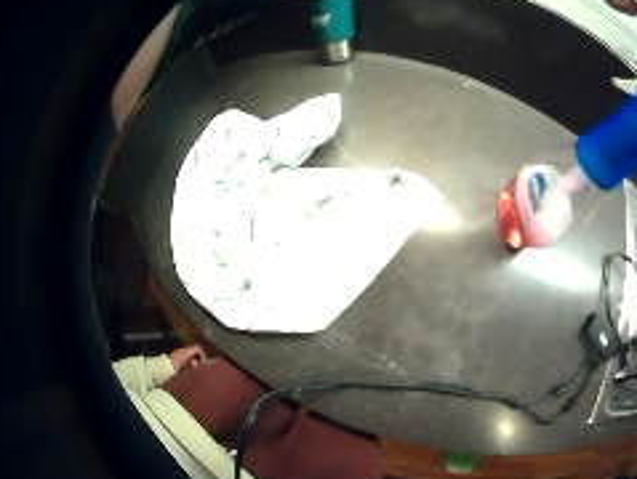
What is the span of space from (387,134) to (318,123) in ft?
0.350

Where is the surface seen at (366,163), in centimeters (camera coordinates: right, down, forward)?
(6.2, -10.7, 29.5)

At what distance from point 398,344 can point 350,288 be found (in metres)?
0.087

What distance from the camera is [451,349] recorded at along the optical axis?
0.654ft

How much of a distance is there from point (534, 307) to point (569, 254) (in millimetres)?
112

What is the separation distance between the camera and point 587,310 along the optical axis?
0.127 metres

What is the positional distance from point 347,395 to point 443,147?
14.56 inches

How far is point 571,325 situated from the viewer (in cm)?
13.6

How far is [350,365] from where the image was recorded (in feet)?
0.768

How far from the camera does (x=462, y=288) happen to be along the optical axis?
8.38 inches

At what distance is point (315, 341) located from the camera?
0.254 m

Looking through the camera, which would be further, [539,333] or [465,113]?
[465,113]

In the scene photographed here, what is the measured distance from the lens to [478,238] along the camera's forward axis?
0.220 meters

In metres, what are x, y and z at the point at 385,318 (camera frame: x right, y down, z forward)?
(0.072, 0.092, 0.235)

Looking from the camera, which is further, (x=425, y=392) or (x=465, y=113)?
(x=465, y=113)

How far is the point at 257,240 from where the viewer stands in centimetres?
30.6

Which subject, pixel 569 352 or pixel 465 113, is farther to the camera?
pixel 465 113

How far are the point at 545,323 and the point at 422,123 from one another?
360 millimetres

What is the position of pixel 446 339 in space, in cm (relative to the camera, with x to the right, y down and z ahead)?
(13.9, 12.0, 20.5)

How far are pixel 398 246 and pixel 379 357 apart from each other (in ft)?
0.451

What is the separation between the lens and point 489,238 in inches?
8.47
